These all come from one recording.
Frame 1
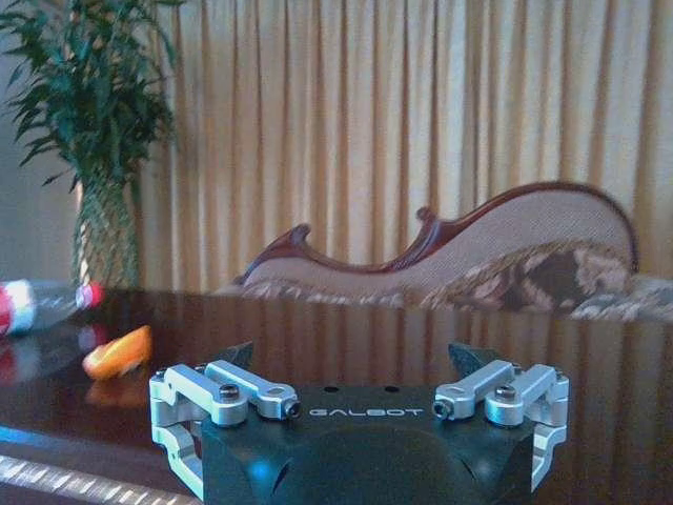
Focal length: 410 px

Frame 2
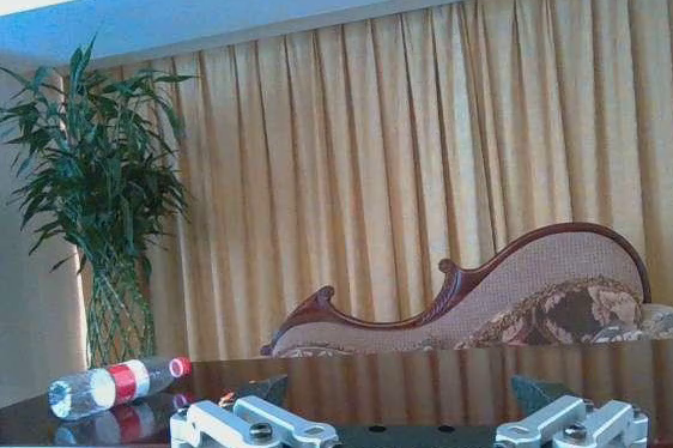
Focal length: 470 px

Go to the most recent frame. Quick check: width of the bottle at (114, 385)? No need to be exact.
6 centimetres.
